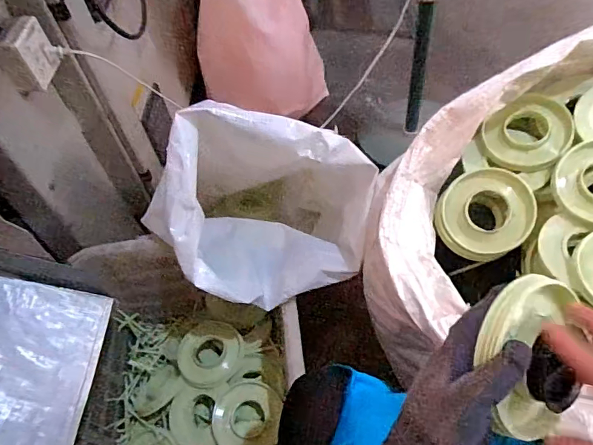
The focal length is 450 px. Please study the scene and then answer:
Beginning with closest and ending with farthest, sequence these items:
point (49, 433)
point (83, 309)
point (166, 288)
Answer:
point (49, 433)
point (83, 309)
point (166, 288)

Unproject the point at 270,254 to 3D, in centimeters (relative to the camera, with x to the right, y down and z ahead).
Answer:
(-4.7, 5.9, 82.3)

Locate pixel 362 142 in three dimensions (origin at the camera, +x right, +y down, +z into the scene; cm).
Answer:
(21.5, -26.0, 146.4)

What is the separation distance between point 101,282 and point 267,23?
761 mm

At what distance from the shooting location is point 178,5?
1.187 meters

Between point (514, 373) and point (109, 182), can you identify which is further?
point (109, 182)

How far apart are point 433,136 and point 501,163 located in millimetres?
132

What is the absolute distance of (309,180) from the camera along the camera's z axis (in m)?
1.186

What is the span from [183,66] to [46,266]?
2.286 feet

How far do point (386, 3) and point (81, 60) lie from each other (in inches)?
54.76

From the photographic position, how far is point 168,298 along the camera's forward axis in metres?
1.075

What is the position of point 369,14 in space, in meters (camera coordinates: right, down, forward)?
(0.303, -0.865, 1.874)

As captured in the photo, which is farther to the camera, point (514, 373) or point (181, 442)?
point (181, 442)

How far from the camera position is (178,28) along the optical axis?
1217 millimetres

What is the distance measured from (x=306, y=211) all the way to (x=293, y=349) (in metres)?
0.525

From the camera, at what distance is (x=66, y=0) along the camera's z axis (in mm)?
743

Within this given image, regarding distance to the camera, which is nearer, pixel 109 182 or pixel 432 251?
pixel 432 251

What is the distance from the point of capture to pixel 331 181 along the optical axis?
1.158 meters

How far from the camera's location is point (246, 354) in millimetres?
896

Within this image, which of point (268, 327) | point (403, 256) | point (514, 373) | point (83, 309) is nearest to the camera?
point (514, 373)

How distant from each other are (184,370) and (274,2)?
88.2 centimetres

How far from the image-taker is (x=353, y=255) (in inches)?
29.15

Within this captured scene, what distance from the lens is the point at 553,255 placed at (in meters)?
0.638
